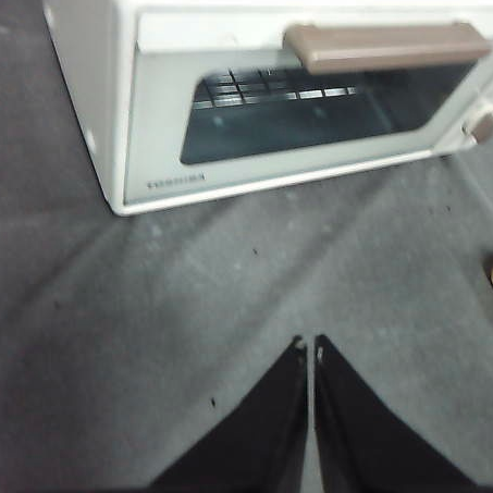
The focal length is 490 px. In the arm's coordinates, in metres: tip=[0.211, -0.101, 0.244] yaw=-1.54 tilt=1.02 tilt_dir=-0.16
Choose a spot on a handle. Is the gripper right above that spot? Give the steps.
Handle: pixel (387, 47)
Spot straight below the gripper: (205, 481)
Gap right in the image ~ 0.050 m
Gap up in the image ~ 0.182 m
Image right, in the arm's axes = (cos(yaw), sin(yaw)) = (cos(-1.54), sin(-1.54)) = (0.031, -1.000)
Image up, in the arm's axes = (-sin(yaw), cos(yaw)) = (1.000, 0.031)
Move = gap right * image right + gap up * image up = 0.050 * (0.031, -1.000) + 0.182 * (1.000, 0.031) = (0.184, -0.044) m
Target = tip + move = (0.211, -0.101) + (0.184, -0.044) = (0.395, -0.145) m
Length of the move = sqrt(0.184**2 + (-0.044)**2) = 0.189 m
Lined up (within 0.02 m)? 0.189 >= 0.02, so no
